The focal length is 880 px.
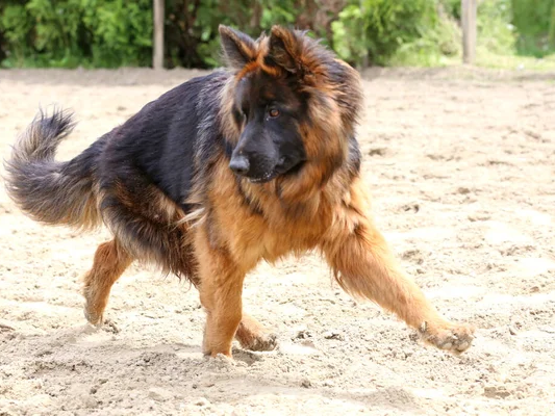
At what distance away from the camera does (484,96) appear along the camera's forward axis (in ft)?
33.6

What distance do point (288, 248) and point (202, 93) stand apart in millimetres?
979

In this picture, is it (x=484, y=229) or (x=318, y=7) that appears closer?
(x=484, y=229)

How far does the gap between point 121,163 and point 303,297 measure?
1339mm

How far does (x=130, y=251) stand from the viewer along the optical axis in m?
4.80

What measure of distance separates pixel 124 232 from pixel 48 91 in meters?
7.66

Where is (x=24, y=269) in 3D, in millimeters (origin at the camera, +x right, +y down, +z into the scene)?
(-1631, 399, 5638)

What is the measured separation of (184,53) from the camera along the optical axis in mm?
14248

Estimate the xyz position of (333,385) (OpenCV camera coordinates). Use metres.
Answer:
(0.25, 0.79, 3.91)

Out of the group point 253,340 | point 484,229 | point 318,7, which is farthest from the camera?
point 318,7

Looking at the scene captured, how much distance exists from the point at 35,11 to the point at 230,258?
11304mm

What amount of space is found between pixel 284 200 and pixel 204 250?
0.53 meters

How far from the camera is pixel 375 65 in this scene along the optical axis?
1315cm

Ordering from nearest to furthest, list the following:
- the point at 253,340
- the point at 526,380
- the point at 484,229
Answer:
the point at 526,380
the point at 253,340
the point at 484,229

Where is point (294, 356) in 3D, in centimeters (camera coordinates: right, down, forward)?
(8, 73, 431)

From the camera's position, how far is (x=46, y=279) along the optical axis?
5.53 meters

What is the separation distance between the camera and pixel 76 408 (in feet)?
11.8

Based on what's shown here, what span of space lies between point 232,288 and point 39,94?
8.19 meters

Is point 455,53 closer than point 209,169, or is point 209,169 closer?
point 209,169

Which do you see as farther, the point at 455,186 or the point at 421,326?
the point at 455,186

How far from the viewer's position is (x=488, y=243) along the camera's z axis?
565 cm

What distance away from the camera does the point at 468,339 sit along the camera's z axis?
3.80 metres

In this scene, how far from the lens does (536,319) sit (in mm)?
4528
